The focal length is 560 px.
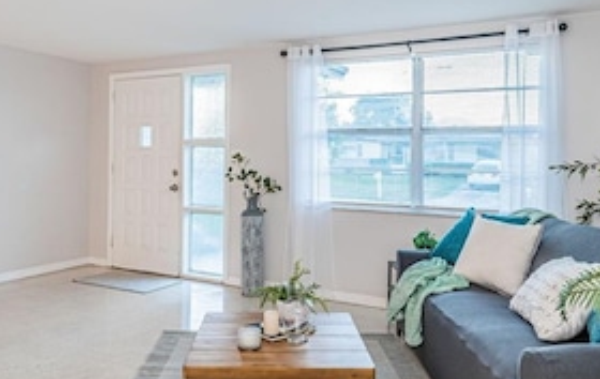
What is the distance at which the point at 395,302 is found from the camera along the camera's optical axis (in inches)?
138

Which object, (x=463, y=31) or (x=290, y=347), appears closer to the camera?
(x=290, y=347)

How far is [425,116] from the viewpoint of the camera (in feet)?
15.1

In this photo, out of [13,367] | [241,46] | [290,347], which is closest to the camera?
[290,347]

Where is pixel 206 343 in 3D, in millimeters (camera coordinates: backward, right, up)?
(-2614, -445, -738)

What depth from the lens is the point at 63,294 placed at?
4875 millimetres

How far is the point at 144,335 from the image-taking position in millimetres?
3753

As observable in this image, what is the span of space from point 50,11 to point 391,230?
3.11 metres

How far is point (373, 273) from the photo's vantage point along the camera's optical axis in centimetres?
477

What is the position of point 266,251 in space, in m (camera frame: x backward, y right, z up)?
(-5.20, -0.32, -0.59)

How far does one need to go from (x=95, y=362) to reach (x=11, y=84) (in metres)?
3.39

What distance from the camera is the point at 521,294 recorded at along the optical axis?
2717 mm

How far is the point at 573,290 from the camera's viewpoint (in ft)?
4.28

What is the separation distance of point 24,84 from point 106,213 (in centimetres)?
159

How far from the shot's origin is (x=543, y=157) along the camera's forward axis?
406 centimetres

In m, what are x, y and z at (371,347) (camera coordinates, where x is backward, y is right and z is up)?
(-3.56, 0.45, -1.02)

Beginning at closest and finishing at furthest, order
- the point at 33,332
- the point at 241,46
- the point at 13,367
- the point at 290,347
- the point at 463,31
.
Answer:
the point at 290,347
the point at 13,367
the point at 33,332
the point at 463,31
the point at 241,46

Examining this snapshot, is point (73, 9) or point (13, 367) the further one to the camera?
point (73, 9)

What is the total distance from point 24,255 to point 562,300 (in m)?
5.45

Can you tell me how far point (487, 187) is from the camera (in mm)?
4394

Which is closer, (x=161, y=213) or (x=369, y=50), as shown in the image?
(x=369, y=50)

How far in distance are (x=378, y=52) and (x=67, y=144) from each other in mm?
3479

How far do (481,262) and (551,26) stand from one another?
6.18 ft
